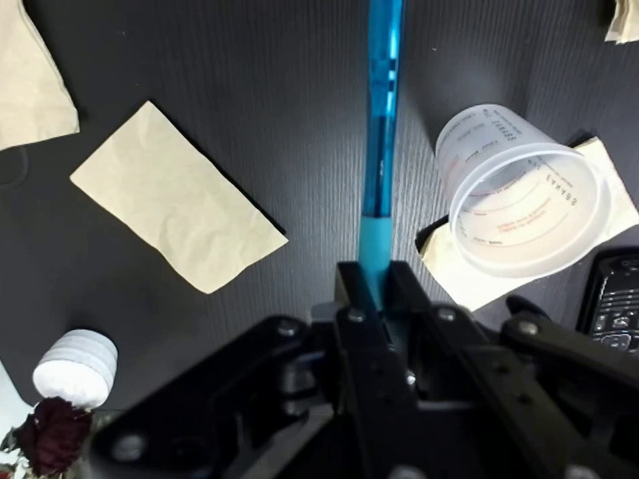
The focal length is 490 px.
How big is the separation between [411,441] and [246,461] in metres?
0.043

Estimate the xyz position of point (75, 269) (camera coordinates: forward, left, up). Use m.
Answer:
(0.465, 0.241, -0.029)

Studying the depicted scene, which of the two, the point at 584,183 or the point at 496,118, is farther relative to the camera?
the point at 496,118

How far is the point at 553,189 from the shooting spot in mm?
344

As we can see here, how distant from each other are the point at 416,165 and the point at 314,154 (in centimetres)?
8.3

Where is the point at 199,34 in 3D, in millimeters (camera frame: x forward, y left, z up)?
(342, 86, 146)

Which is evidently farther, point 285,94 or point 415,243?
point 415,243

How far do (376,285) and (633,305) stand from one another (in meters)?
0.414

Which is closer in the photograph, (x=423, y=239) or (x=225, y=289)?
(x=423, y=239)

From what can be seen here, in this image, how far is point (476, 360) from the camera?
0.103 metres

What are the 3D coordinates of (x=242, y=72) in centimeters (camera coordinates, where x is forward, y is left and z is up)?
(35.8, 5.7, 12.3)

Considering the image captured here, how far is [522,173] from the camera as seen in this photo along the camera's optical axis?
1.224 ft

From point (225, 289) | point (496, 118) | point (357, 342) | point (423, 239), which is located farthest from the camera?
point (225, 289)

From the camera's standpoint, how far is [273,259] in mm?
459

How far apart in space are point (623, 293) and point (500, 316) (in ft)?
0.346

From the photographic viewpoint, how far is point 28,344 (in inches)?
20.75

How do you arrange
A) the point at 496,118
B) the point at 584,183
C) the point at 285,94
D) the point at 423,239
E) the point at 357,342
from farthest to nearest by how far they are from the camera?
the point at 423,239 > the point at 285,94 > the point at 496,118 > the point at 584,183 > the point at 357,342

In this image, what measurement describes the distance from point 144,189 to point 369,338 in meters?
0.344

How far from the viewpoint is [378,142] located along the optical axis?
154mm

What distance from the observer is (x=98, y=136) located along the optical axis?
38.5 cm

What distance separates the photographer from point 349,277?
6.07 inches

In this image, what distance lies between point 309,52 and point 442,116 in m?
0.112

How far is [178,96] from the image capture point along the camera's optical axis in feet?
1.205
